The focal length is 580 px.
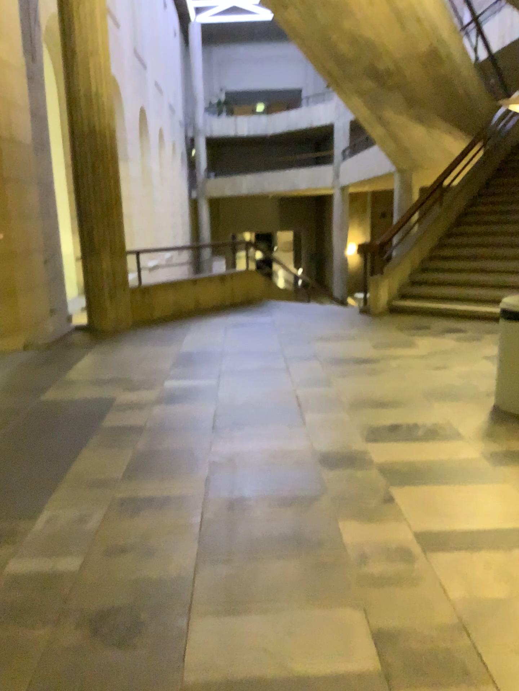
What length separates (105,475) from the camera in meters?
3.10

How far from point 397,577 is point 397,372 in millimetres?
2911

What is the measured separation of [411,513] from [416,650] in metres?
0.87

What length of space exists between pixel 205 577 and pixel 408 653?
78 centimetres

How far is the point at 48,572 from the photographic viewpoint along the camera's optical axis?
2.25 meters

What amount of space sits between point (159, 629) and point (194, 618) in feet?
0.41

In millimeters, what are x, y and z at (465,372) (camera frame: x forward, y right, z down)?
(4863, 1747, 293)

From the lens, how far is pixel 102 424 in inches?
153

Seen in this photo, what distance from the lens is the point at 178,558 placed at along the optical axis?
2.32 meters

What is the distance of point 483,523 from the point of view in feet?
8.24

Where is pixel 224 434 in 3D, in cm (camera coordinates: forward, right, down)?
(363, -22, 61)

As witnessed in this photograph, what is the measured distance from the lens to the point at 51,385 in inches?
187

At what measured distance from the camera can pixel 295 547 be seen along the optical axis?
237cm

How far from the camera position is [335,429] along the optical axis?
3.68 meters

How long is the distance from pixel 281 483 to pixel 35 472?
1361mm

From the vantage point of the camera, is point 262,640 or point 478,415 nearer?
point 262,640

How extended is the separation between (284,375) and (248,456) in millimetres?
1650

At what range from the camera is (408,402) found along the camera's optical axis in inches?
164

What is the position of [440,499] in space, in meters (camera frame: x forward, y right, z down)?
(2.74, 0.87, 0.77)

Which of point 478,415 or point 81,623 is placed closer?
point 81,623
